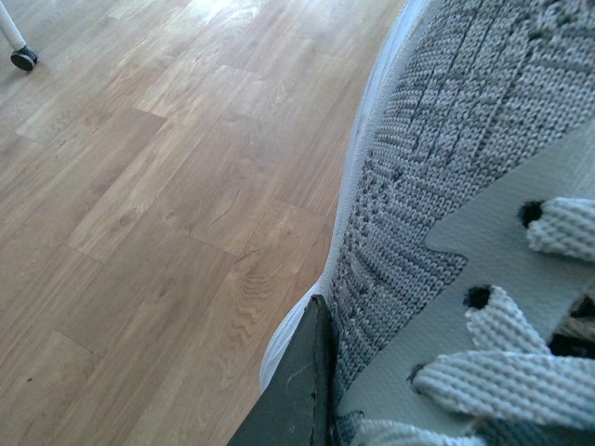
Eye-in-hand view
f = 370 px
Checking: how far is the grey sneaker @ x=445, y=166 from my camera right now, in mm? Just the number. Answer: 68
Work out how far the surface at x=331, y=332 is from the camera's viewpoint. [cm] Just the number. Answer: 8.2
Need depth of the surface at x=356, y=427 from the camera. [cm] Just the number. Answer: 6.5
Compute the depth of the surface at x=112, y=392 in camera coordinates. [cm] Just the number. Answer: 55.7
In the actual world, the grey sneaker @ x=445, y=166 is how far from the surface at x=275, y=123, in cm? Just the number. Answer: 75.9
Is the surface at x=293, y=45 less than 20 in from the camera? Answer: no
